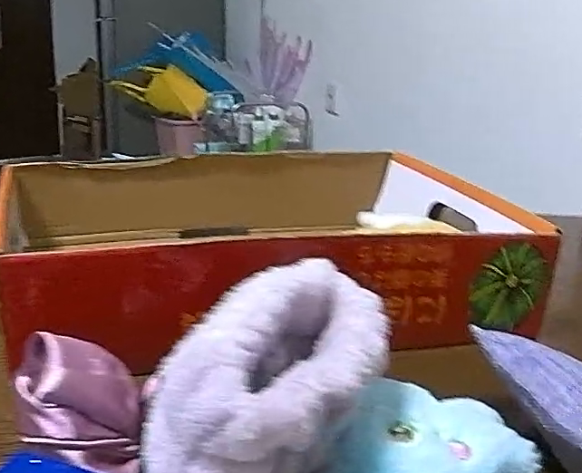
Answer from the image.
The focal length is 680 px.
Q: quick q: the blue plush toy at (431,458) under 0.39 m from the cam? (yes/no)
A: yes
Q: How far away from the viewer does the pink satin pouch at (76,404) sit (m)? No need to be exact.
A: ~0.23 m
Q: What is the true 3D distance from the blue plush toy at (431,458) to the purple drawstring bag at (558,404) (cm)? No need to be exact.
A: ~7 cm
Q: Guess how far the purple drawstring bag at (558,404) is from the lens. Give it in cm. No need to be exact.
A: ~26 cm
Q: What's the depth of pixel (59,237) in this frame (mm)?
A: ~517 mm
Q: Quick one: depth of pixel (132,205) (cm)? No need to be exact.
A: ~53 cm
